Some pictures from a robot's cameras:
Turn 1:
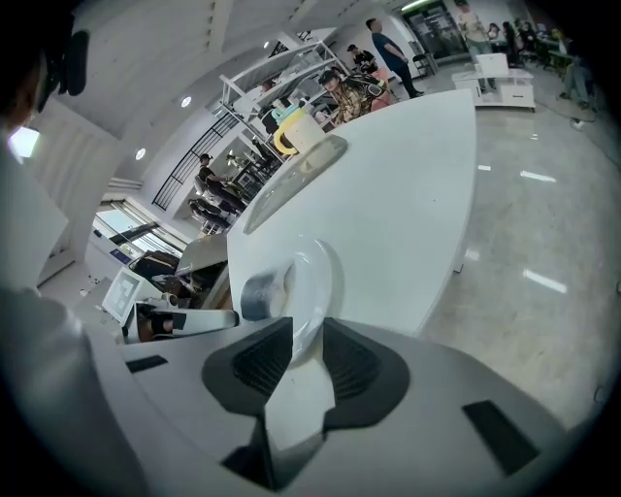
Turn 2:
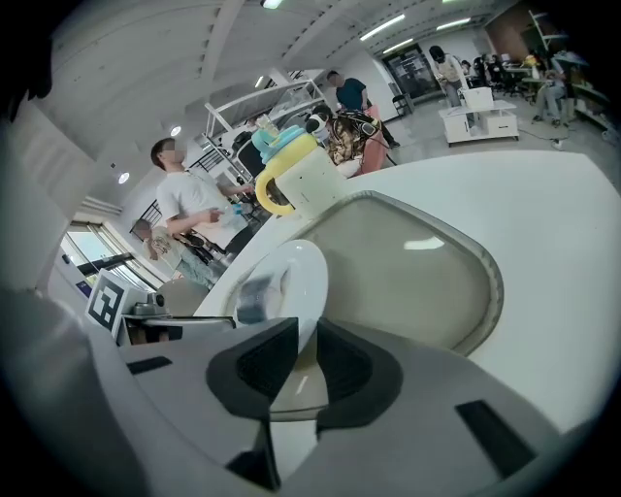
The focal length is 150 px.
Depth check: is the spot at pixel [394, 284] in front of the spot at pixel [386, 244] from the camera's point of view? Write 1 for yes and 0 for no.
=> 1
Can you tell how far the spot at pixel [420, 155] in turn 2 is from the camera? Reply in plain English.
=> The range from the camera to the spot at pixel [420, 155] in turn 2 is 1.551 m.
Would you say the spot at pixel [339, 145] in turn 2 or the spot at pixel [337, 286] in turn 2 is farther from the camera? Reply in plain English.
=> Between the spot at pixel [339, 145] in turn 2 and the spot at pixel [337, 286] in turn 2, the one lying at greater depth is the spot at pixel [339, 145] in turn 2.
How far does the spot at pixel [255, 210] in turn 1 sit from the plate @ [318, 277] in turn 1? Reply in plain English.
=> From the plate @ [318, 277] in turn 1 to the spot at pixel [255, 210] in turn 1 it is 0.435 m.
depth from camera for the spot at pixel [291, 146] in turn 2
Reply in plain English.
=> The camera is separated from the spot at pixel [291, 146] in turn 2 by 0.212 m.
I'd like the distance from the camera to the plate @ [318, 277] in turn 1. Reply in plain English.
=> The plate @ [318, 277] in turn 1 lies at roughly 0.135 m from the camera.
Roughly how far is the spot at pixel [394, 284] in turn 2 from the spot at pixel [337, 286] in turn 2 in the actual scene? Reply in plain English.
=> The vector from the spot at pixel [394, 284] in turn 2 to the spot at pixel [337, 286] in turn 2 has a length of 0.059 m.
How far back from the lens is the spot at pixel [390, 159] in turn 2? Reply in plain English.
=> The depth of the spot at pixel [390, 159] in turn 2 is 1.564 m.
